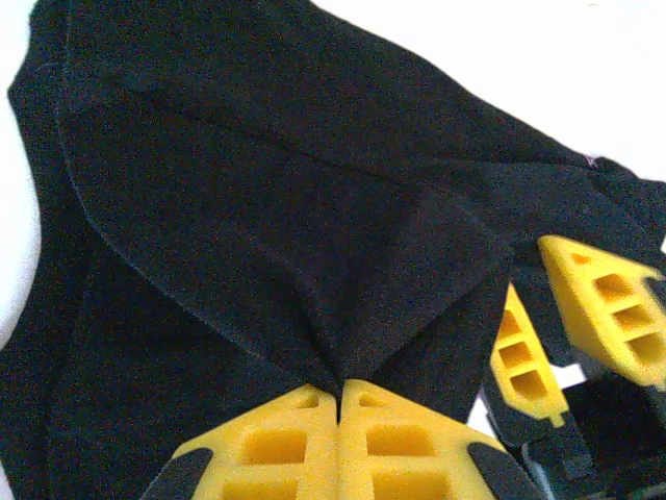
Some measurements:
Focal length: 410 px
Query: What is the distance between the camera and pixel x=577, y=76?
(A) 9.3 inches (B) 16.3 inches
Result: B
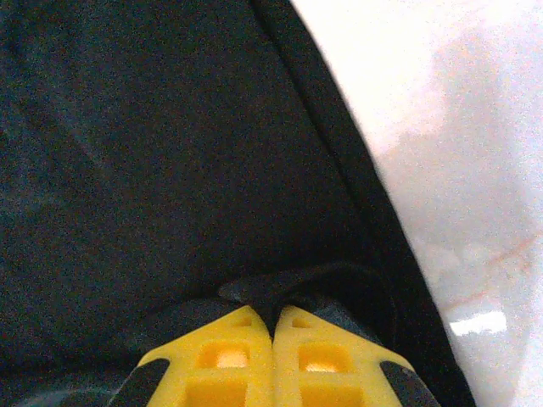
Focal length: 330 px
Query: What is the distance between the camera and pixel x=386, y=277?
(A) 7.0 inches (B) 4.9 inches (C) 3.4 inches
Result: B
